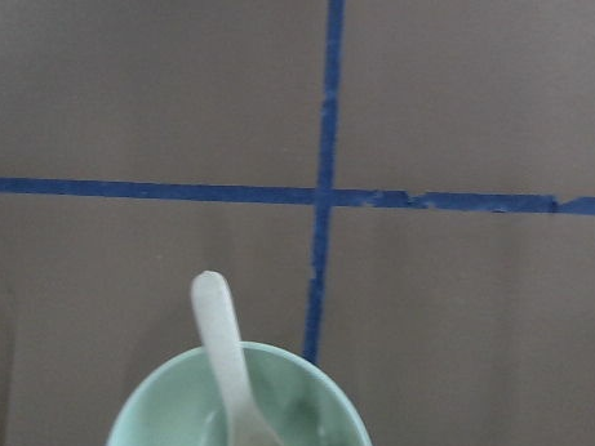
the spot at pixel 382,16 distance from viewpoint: 353 millimeters
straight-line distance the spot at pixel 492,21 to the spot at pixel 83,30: 261 millimeters
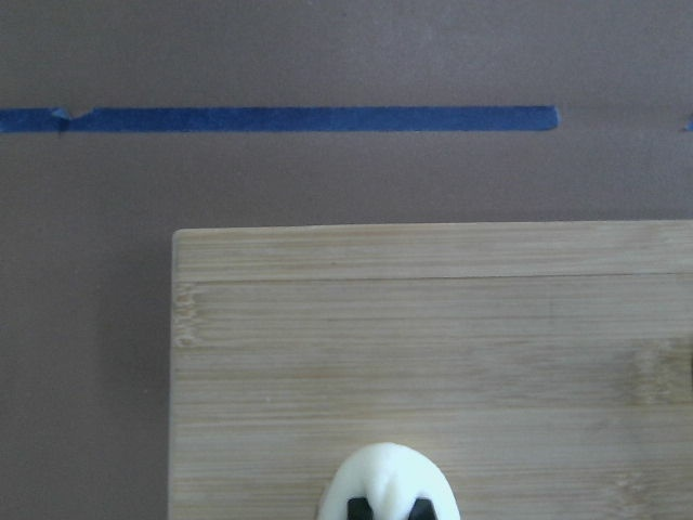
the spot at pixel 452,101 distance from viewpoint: 202 millimeters
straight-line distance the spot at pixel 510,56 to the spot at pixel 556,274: 91 millimeters
